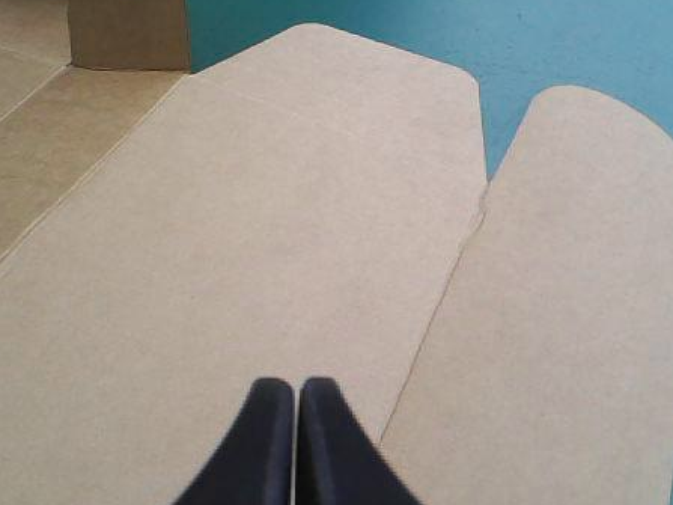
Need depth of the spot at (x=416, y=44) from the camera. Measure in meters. 0.492
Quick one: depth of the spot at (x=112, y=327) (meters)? 0.323
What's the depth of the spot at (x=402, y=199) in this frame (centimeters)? 38.6
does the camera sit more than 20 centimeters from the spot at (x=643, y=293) Yes.
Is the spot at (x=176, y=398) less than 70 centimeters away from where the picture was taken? Yes.
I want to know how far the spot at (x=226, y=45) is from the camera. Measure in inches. 19.2
